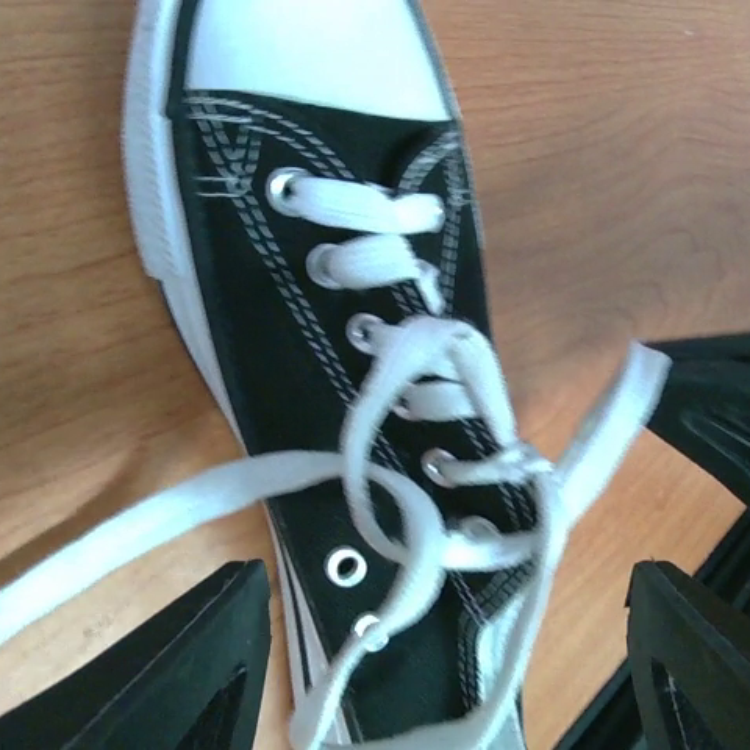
1. move needed by the fingertips to reach the white toe cap, gripper frame
Give it in m. Round it.
Left by 0.02 m, then up by 0.08 m, then forward by 0.08 m
2. move needed by the fingertips to reach the shoe seen at (303, 199), gripper frame
Give it in m. Round it.
Left by 0.03 m, then up by 0.05 m, then forward by 0.06 m
